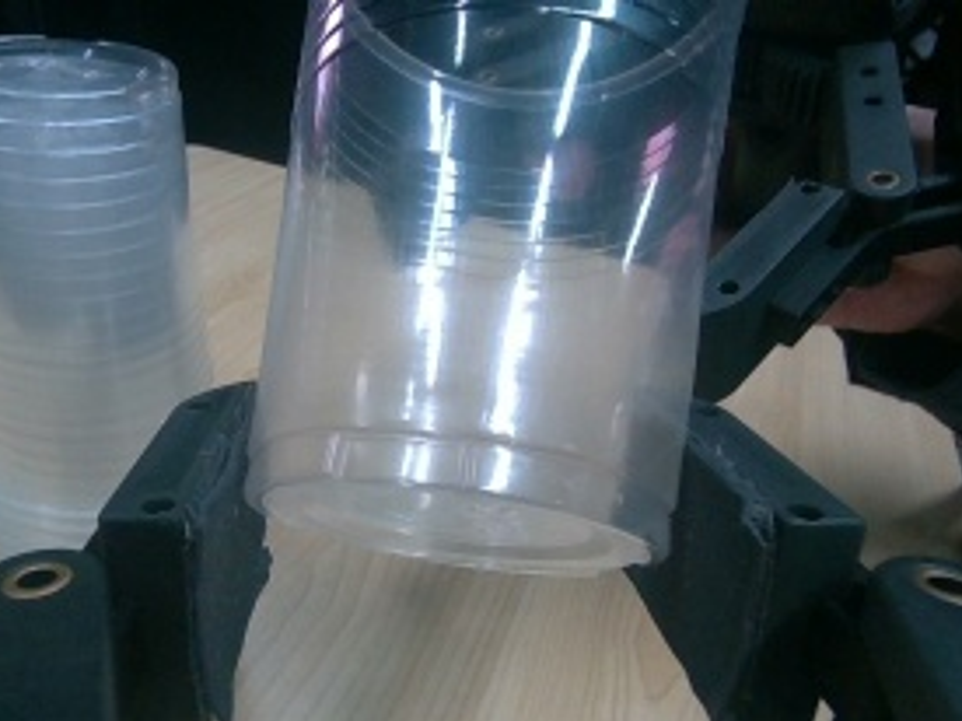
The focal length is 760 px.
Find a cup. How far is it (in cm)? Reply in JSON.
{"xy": [512, 127], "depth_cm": 7.6}
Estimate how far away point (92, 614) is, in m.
0.065
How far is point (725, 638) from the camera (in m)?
0.080
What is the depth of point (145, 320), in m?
0.172
